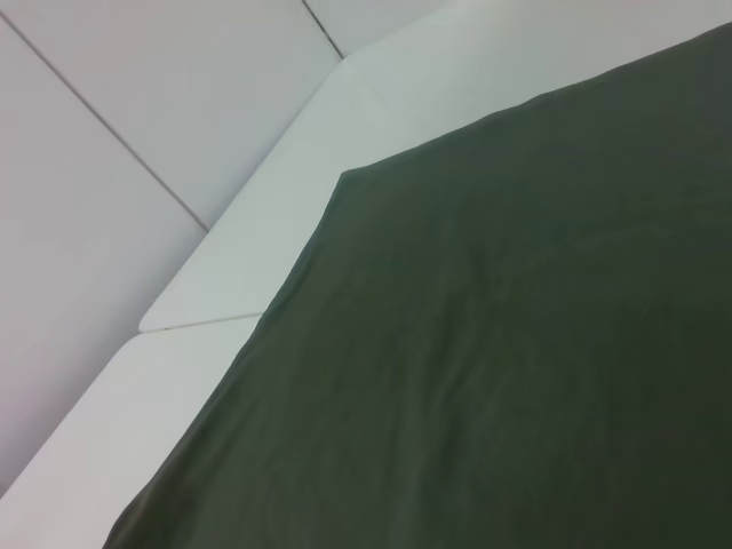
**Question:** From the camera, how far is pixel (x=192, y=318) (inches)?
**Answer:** about 29.4 in

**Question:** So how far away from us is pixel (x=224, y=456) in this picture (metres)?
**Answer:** about 0.508 m

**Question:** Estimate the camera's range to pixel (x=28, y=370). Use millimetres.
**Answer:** about 795 mm

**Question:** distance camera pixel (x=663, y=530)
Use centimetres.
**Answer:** about 27.8 cm

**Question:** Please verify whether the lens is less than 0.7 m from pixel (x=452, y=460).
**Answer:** yes

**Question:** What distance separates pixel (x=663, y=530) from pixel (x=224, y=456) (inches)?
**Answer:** about 12.7 in

